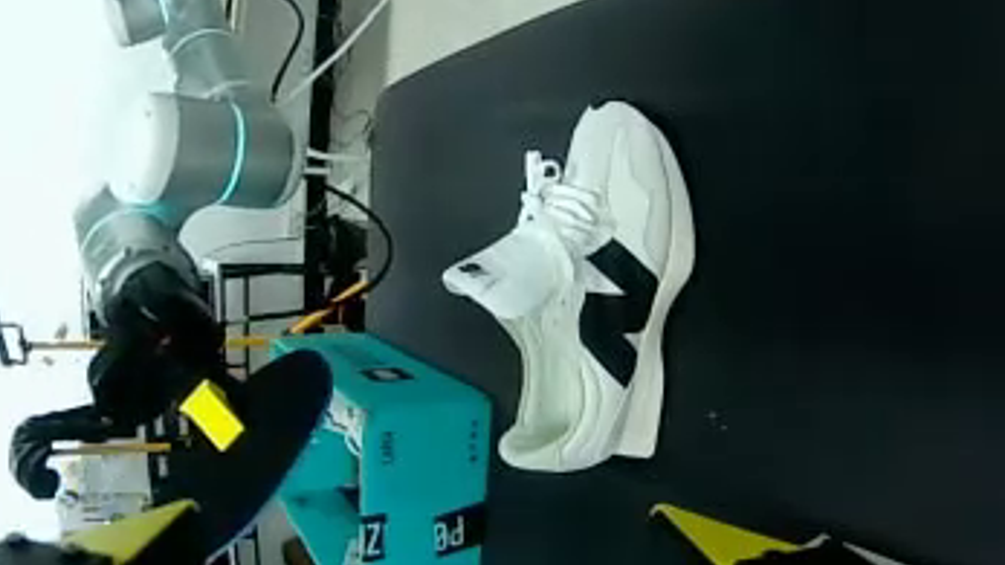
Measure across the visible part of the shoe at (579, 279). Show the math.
Physical size ≈ 25.2 cm
Opposite edges: (538, 153), (637, 456)
Size in pixels = √((637 − 538)² + (456 − 153)²) = 319 px
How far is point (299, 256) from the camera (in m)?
3.54
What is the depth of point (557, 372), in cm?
45.4
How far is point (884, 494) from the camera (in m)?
0.28
